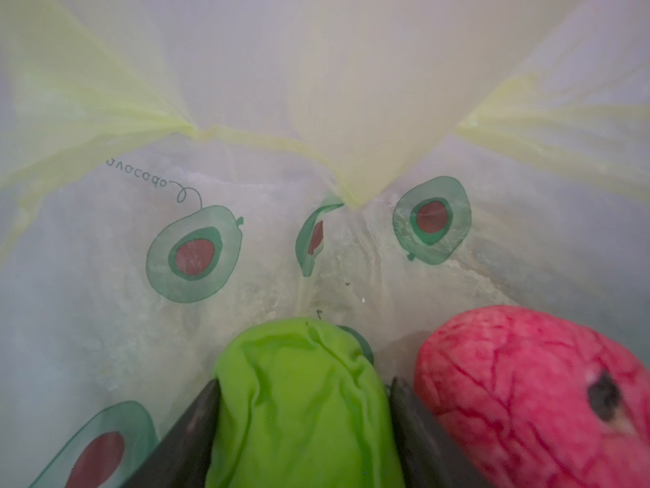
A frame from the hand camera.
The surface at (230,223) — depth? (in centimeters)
16.8 cm or so.
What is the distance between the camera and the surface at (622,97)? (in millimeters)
232 mm or so.
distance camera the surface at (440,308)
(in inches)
Its depth is about 6.0 in.
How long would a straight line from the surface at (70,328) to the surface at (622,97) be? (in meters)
It comes to 0.408 m.
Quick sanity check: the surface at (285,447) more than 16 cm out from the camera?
No.
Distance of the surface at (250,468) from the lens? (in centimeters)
I'd estimate 7.3 cm.
